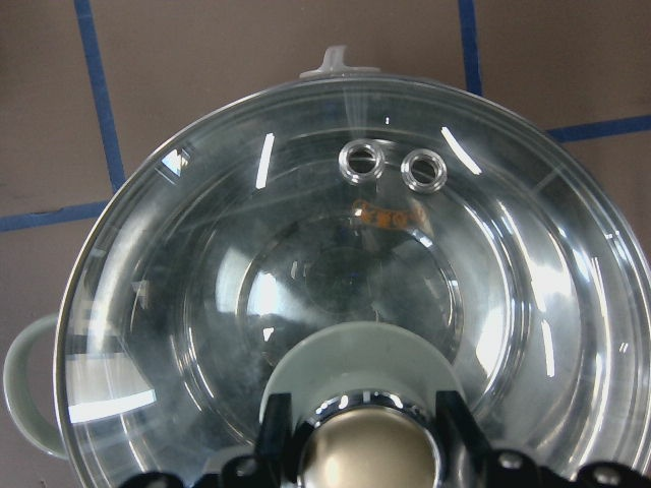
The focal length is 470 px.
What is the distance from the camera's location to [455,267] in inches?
9.42

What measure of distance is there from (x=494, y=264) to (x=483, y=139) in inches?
2.66

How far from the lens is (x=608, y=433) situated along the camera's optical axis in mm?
190

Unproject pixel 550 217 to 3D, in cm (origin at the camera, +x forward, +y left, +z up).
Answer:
(19.0, -8.9, 1.0)

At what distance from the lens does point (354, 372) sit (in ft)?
0.49

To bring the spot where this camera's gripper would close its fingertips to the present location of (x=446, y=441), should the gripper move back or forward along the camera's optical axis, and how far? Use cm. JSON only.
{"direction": "back", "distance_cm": 2.1}

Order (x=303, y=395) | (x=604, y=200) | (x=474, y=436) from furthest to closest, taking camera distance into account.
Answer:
(x=604, y=200) > (x=303, y=395) > (x=474, y=436)

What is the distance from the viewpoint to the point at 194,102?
0.30 metres

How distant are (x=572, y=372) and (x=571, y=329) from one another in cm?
1.9

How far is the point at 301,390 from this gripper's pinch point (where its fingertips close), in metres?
0.03

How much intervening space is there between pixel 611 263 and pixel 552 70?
17.1cm

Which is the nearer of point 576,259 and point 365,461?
point 365,461

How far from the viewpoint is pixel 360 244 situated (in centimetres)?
24.2

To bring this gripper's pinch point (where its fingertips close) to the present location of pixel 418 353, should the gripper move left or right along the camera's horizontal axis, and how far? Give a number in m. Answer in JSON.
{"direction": "right", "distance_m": 0.019}

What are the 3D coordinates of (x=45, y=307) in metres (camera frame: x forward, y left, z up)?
(0.324, 0.198, -0.046)

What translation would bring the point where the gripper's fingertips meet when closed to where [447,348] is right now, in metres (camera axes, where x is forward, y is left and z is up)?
(0.090, -0.050, 0.003)

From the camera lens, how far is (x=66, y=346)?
0.18 metres

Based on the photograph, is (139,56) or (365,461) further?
(139,56)

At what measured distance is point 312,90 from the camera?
0.18 meters

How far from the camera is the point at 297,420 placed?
14.1 cm

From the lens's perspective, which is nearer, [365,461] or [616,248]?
[365,461]

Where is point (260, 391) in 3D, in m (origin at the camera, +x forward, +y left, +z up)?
(0.247, 0.037, -0.079)

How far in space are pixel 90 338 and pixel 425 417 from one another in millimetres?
136

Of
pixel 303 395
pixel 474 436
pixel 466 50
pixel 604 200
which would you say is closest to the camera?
pixel 474 436

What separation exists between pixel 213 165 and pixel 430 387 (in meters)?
0.12

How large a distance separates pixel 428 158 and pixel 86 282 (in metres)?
0.15

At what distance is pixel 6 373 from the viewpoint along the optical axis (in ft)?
0.66
